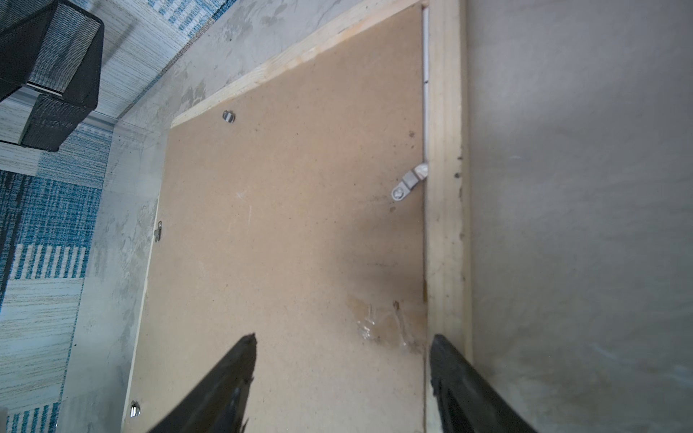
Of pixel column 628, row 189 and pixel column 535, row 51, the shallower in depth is pixel column 628, row 189.
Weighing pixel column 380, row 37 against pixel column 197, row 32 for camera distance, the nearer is pixel column 380, row 37.
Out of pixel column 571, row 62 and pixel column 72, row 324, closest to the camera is pixel column 571, row 62.
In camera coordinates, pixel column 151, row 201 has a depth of 36.8cm.
